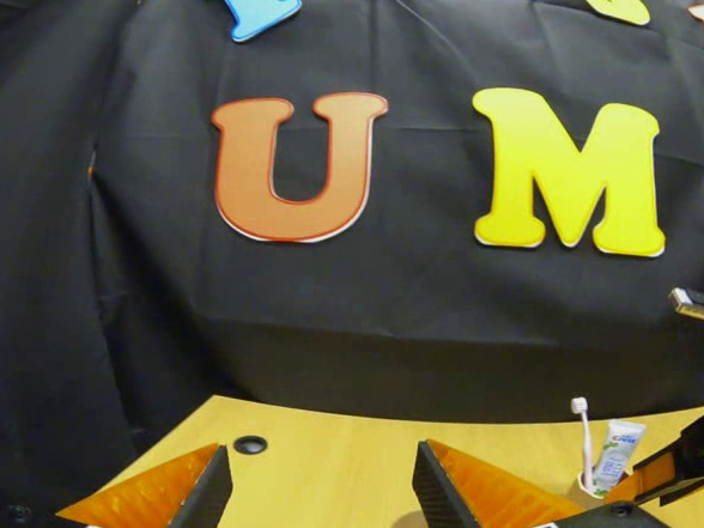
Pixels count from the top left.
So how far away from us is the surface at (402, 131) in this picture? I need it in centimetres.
approx. 55.7 centimetres
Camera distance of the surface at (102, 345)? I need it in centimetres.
approx. 68.4 centimetres
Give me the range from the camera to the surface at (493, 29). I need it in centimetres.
approx. 51.8 centimetres
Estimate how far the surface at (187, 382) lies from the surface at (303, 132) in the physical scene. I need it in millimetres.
approx. 578 millimetres
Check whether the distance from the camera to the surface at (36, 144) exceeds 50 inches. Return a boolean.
false
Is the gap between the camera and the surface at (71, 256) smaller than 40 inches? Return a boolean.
true
